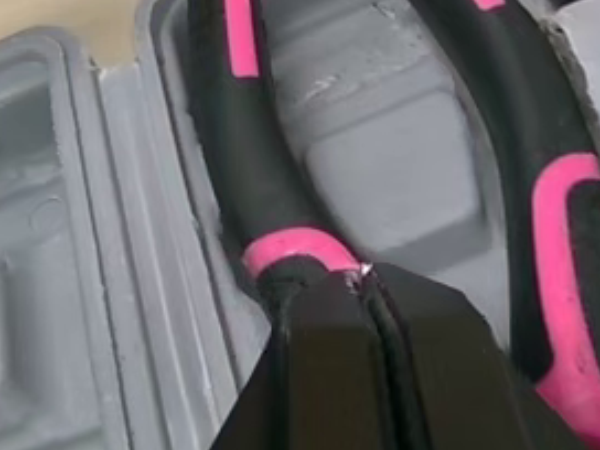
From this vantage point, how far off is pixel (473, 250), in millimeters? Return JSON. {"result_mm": 130}
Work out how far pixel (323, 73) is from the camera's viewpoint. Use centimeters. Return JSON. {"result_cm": 15.9}
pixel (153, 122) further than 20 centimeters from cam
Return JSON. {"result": false}
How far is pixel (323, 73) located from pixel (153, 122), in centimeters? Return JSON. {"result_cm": 3.3}
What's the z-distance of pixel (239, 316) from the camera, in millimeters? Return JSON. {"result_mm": 130}
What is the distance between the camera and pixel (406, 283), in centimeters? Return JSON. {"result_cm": 9.6}
